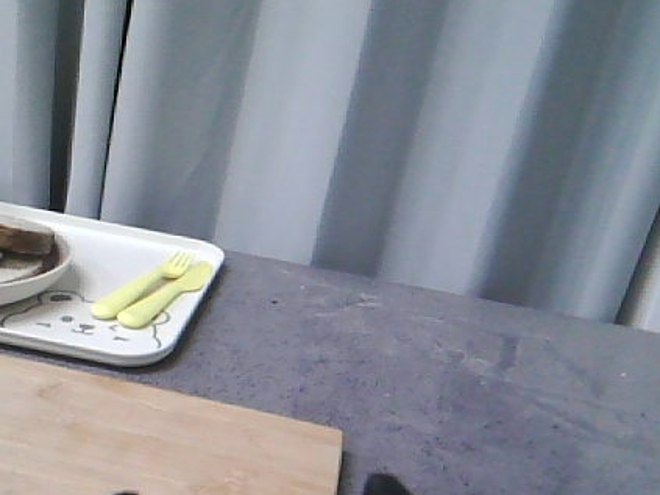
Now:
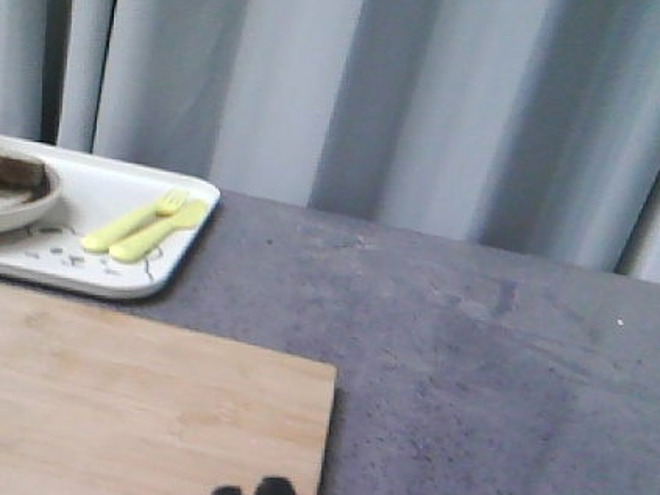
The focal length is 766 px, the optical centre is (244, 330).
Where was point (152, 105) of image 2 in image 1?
[157, 170]
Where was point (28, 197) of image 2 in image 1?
[39, 267]
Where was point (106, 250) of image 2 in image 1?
[115, 317]
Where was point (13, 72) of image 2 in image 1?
[22, 143]
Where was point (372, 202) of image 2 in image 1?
[373, 257]
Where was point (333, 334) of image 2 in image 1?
[339, 395]
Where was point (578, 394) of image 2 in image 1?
[583, 450]
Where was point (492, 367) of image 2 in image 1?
[497, 425]
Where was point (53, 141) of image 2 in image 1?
[62, 208]
